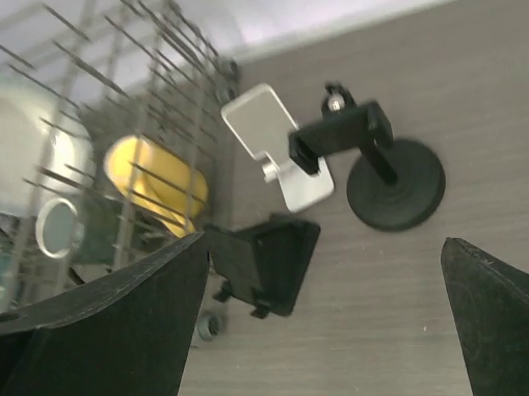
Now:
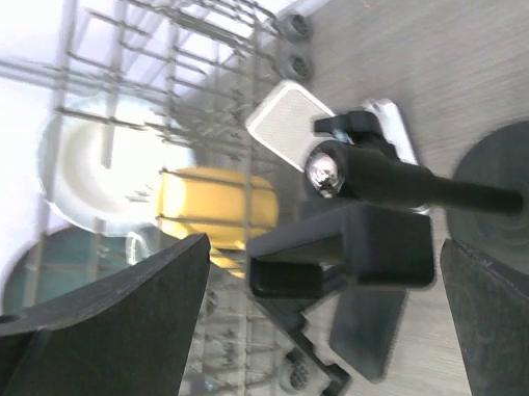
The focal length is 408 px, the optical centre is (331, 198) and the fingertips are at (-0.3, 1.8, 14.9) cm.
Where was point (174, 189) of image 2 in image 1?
[146, 147]
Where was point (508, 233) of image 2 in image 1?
[386, 193]
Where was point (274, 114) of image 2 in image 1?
[247, 106]
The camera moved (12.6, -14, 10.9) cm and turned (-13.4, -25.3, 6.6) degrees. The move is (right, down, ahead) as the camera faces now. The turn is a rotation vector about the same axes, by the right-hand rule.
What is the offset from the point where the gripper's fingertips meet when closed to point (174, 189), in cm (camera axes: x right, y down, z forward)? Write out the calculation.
Match in image 1: (146, 147)
Lens distortion: small
Corrected for the turn = (146, 147) rotated by (13.4, 25.3, -6.6) degrees = (324, 65)
Disparity in x = 324 - 174 = 150 px
Pixels from centre = 324 - 331 = -7 px
Depth = (focal length * move right - pixels from centre * move ahead) / disparity = (408 * 12.6 - (-7) * 10.9) / 150 = (5140.8 - (-76.3)) / 150 = 5217.1 / 150 = 34.8 cm
Right of the camera = (x - centre x) * depth / focal length = (174 - 331) * 34.8 / 408 = -13.4 cm
Down from the camera = (y - centre y) * depth / focal length = (189 - 198) * 34.8 / 408 = -0.8 cm
From the fingertips = (right, down, depth) - fingertips = (-13.4, -0.8, 34.8) - (-0.3, 1.8, 14.9) = (-13.1, -2.6, 19.9) cm
Would the fingertips close on that exact spot? no
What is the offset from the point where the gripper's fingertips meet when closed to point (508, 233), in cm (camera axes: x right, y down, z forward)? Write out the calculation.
Match in image 1: (386, 193)
Lens distortion: small
Corrected for the turn = (386, 193) rotated by (13.4, 25.3, -6.6) degrees = (595, 64)
Disparity in y = 64 - 233 = -169 px
Pixels from centre = 64 - 198 = -134 px
Depth = (focal length * move down - pixels from centre * move ahead) / disparity = (408 * (-14) - (-134) * 10.9) / (-169) = (-5712 - (-1460.6)) / (-169) = -4251.4 / (-169) = 25.2 cm
Right of the camera = (x - centre x) * depth / focal length = (508 - 331) * 25.2 / 408 = 10.9 cm
Down from the camera = (y - centre y) * depth / focal length = (233 - 198) * 25.2 / 408 = 2.2 cm
From the fingertips = (right, down, depth) - fingertips = (10.9, 2.2, 25.2) - (-0.3, 1.8, 14.9) = (11.2, 0.4, 10.3) cm
Would the fingertips close on that exact spot? no
